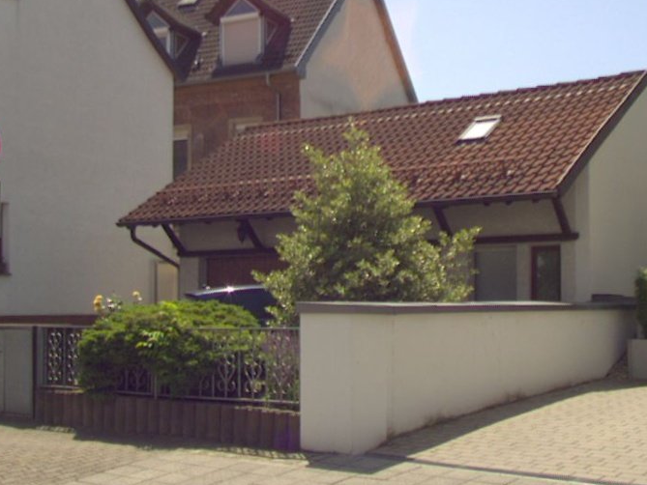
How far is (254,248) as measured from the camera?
18.7 meters

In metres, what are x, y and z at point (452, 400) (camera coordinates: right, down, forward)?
(1.37, 1.67, 10.46)

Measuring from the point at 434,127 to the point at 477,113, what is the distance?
83 centimetres

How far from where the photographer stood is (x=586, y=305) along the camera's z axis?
13.6m

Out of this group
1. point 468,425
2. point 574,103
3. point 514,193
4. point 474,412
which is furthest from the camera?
point 574,103

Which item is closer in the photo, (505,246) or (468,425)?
(468,425)

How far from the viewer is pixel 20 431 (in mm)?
10443

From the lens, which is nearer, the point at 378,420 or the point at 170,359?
the point at 378,420

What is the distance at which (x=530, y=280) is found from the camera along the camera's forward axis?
15910mm

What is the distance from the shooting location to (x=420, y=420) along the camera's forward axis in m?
9.89

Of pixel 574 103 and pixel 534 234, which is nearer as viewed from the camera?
pixel 534 234

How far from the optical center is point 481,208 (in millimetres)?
16358

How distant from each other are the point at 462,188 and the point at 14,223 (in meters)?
9.59

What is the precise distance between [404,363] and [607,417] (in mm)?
2221

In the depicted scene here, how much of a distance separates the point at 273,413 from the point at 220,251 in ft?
33.5

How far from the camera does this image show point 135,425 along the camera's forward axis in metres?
10.3

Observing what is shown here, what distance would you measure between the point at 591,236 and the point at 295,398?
743 centimetres

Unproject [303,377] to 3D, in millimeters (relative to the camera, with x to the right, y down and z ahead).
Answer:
(-219, 1343, 9869)

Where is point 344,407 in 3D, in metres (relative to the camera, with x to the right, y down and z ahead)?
(0.18, 1.46, 8.75)

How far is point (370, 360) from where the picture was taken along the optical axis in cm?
902

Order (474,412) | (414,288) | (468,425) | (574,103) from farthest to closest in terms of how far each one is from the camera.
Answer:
(574,103) → (414,288) → (474,412) → (468,425)

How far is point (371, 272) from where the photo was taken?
11.6 meters

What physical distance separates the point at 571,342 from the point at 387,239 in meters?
3.18
